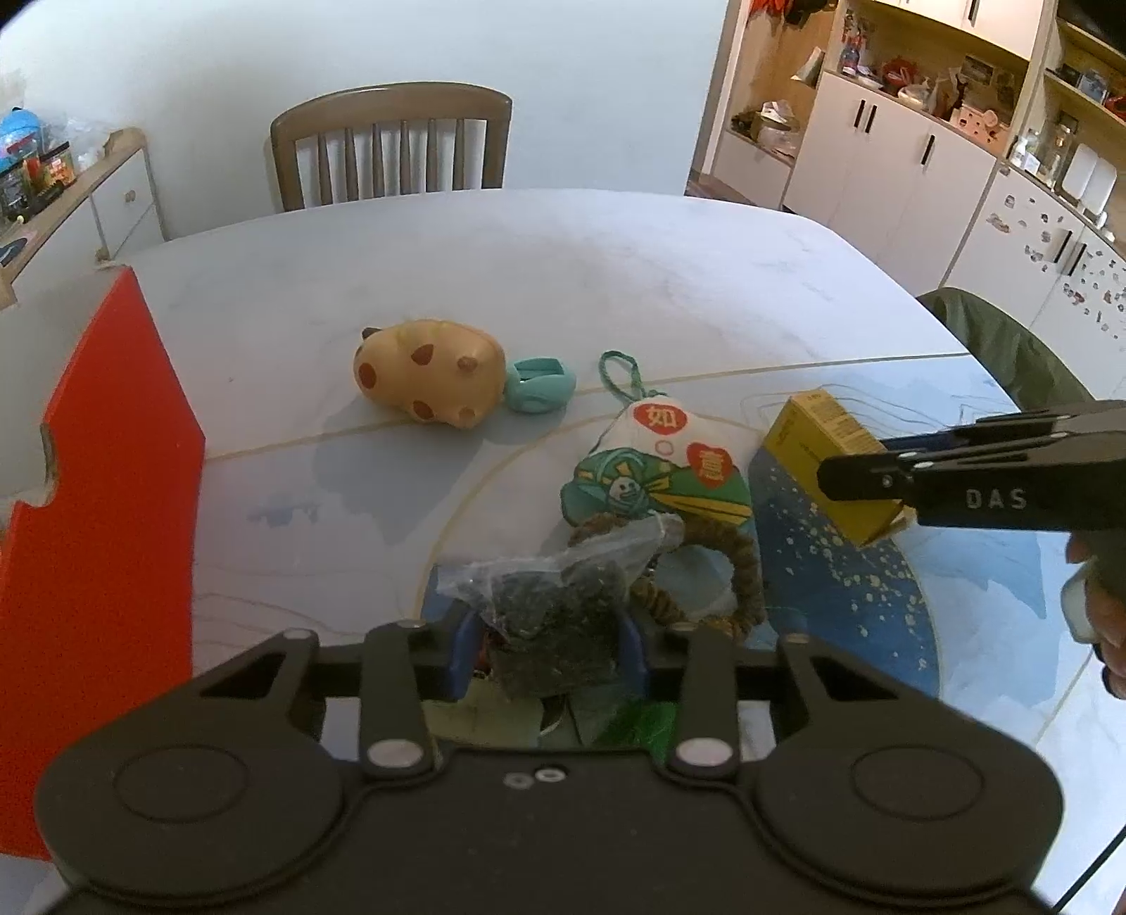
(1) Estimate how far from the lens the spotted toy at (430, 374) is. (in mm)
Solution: 223 mm.
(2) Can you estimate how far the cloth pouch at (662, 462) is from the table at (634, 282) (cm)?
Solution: 21.2 cm.
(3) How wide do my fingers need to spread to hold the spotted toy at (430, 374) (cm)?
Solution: 4.8 cm.
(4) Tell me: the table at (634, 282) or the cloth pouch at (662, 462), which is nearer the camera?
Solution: The cloth pouch.
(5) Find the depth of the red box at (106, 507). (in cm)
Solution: 12.4 cm.
